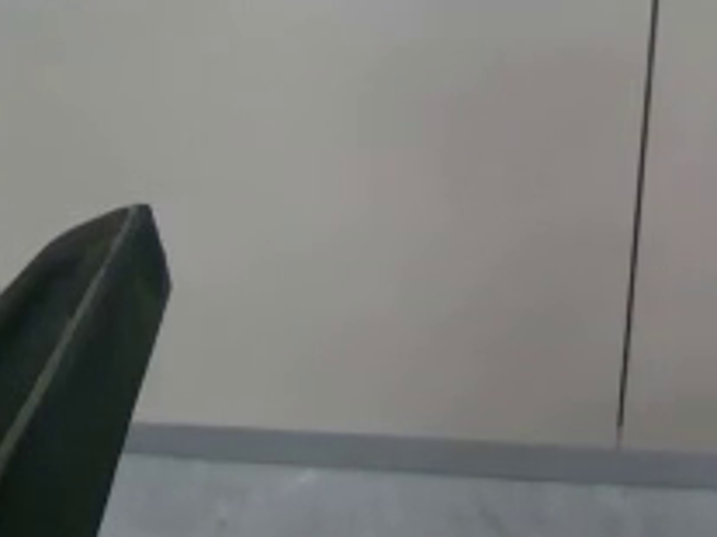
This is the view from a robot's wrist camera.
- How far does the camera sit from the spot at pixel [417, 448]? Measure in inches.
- Around 33.3 inches.
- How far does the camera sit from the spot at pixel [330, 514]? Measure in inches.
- Around 33.3 inches.
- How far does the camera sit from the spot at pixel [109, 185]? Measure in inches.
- Around 25.6 inches.
